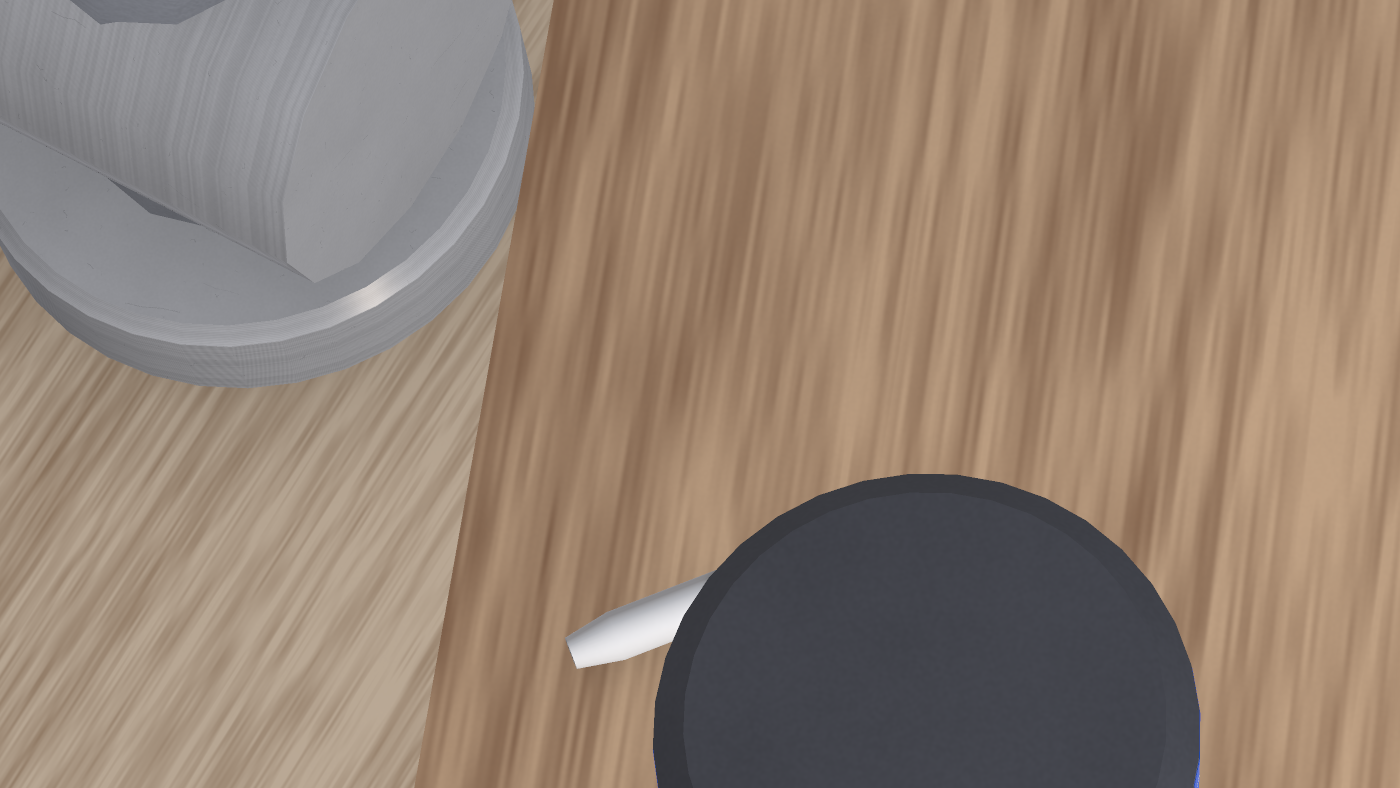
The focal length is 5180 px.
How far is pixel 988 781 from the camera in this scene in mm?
617

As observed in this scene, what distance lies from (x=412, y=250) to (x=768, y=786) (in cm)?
66.3

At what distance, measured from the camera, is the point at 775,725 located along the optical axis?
2.041ft

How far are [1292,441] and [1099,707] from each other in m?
0.15

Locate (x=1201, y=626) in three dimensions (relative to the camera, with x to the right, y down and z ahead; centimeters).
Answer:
(7.3, 3.4, 75.1)

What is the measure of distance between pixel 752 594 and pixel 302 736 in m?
0.65

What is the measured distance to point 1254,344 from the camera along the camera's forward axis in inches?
30.20

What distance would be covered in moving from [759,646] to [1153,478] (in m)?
0.15

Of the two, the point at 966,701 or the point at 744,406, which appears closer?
the point at 966,701

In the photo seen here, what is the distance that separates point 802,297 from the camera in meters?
0.78

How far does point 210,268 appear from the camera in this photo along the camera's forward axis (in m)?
1.27

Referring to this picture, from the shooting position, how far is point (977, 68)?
78.8 centimetres

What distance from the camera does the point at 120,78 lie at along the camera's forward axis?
1195mm

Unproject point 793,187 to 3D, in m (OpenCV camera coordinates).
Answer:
(0.014, -0.031, 0.783)

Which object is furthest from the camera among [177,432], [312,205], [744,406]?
[177,432]

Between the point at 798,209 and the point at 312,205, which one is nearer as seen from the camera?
the point at 798,209

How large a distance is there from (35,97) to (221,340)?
0.09 metres

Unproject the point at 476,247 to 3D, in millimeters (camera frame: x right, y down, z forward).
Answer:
(-56, -37, 1291)

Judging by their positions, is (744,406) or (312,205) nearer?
(744,406)

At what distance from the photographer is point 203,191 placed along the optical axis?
1205mm

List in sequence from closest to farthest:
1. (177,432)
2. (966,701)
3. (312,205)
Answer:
(966,701) → (312,205) → (177,432)

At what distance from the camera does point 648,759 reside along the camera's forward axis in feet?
2.46

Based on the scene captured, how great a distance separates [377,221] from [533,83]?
88 millimetres
